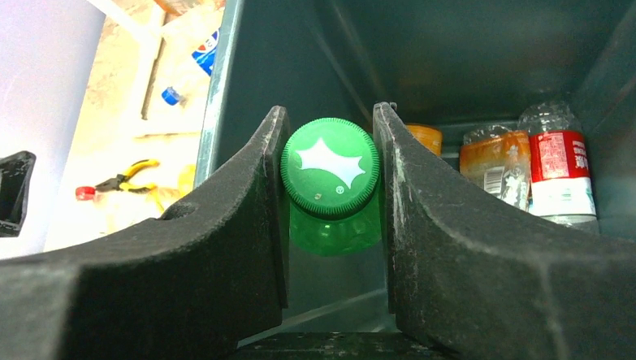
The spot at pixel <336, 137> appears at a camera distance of twelve centimetres.
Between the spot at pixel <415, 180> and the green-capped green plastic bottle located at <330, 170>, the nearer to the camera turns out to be the spot at pixel <415, 180>.
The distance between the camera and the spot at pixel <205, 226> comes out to seven centimetres.
